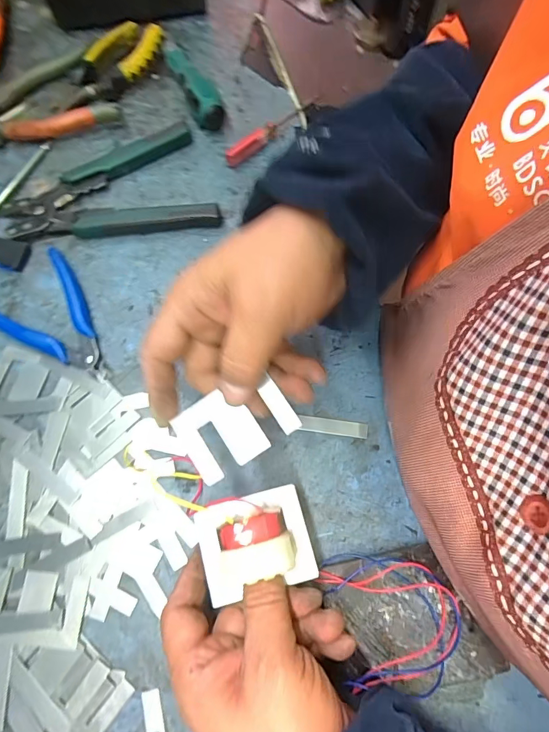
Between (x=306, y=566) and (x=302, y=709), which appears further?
(x=306, y=566)

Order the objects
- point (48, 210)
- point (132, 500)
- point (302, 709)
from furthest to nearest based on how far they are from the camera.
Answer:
point (48, 210), point (132, 500), point (302, 709)

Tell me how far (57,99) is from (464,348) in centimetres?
45.9

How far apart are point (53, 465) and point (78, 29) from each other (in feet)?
1.55

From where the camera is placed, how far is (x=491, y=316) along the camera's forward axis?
19.5 centimetres

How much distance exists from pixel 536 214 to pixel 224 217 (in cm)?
26.4

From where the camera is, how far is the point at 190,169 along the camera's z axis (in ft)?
1.30

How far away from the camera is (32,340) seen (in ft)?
1.07

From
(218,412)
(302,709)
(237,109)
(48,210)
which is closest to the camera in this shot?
(302,709)

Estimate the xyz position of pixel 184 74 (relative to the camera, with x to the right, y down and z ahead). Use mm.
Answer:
(-85, -276, 401)

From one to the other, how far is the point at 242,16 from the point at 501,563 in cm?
56.8

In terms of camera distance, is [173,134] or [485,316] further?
[173,134]

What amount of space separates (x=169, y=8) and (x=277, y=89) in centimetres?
16.0

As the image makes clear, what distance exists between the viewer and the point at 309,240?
0.712 feet

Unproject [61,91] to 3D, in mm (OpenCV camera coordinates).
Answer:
(-212, -272, 420)

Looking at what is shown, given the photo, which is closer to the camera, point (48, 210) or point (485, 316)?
point (485, 316)

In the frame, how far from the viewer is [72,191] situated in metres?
0.37

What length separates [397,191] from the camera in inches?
8.64

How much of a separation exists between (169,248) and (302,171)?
0.18 meters

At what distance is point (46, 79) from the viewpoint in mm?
423

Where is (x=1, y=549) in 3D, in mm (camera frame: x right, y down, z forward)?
(-193, 130, 286)

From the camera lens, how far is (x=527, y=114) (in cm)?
18.6

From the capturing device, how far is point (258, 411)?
9.79 inches
